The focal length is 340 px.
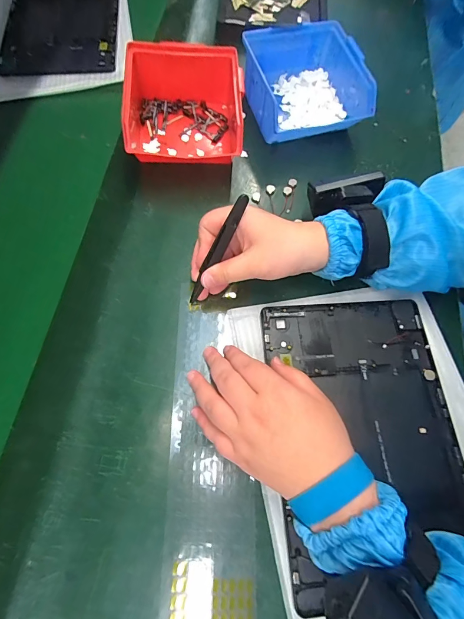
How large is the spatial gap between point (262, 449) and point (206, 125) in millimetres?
369

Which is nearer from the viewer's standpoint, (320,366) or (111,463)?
(111,463)

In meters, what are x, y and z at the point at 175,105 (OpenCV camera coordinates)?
(-0.070, -0.250, 0.419)

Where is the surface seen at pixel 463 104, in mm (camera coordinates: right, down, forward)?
(495, -438, 730)

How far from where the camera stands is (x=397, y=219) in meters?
0.298

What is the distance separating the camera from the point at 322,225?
0.988ft

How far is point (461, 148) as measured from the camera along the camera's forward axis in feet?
4.261

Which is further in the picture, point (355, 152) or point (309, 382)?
point (355, 152)

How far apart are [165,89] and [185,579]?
49.7cm

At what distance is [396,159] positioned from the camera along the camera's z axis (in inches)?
16.30

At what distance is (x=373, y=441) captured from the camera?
292 millimetres

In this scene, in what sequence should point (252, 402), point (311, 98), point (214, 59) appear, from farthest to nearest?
point (311, 98)
point (214, 59)
point (252, 402)

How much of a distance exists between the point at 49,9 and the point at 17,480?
63.0cm

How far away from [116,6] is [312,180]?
0.413 m

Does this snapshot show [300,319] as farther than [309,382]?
Yes

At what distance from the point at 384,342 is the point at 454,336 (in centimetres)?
7.0

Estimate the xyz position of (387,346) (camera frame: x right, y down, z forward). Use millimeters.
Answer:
(147, 35, 324)

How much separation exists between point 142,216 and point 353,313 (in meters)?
0.242

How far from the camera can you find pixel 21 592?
24.4cm

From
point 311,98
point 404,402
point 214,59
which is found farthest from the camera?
point 311,98

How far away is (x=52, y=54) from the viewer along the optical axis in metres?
0.469

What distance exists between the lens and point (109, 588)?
25.2cm

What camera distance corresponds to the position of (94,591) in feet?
0.823
